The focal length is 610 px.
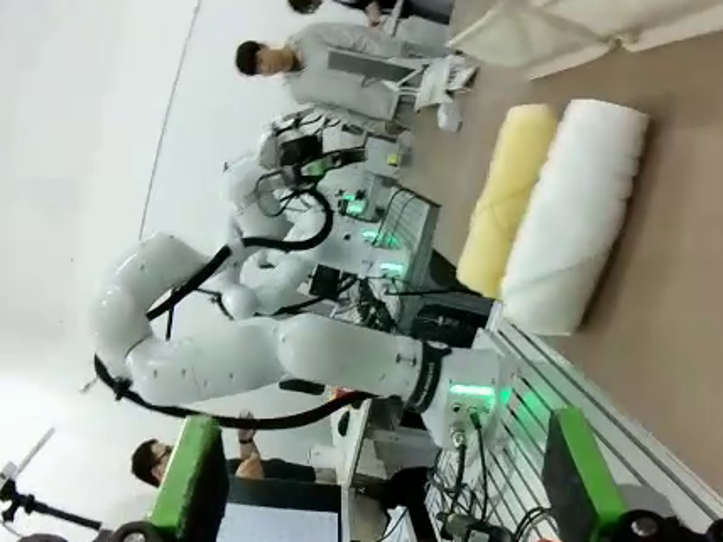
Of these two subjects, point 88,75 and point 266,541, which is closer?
point 266,541

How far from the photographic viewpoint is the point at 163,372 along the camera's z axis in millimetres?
912

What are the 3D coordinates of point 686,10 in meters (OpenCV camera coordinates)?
(0.258, -0.210, 0.408)

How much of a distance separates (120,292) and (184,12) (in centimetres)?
475.2

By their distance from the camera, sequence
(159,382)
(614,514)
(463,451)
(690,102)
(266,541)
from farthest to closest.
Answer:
(266,541)
(463,451)
(159,382)
(690,102)
(614,514)

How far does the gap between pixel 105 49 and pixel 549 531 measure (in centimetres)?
531.7

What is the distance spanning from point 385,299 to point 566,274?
70.95 inches

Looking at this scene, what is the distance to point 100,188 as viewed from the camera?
4.986 metres

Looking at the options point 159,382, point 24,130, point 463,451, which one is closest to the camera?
point 159,382

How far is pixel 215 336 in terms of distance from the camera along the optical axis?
0.968 metres

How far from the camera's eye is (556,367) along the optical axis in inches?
33.93

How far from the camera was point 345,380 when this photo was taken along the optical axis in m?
1.016

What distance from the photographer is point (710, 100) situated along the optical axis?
1.367 feet

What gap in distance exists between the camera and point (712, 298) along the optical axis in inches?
14.69

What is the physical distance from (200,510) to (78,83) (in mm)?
5568

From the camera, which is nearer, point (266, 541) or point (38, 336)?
point (266, 541)

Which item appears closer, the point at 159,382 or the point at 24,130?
the point at 159,382

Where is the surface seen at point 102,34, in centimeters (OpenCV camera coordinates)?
(-231.8, -207.7, 478.7)

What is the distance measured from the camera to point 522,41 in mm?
672

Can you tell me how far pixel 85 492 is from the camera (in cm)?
347.0

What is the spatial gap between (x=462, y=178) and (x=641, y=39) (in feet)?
1.959

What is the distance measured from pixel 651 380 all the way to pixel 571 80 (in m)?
0.437

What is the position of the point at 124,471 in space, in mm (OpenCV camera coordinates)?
(-1630, 1363, 3792)
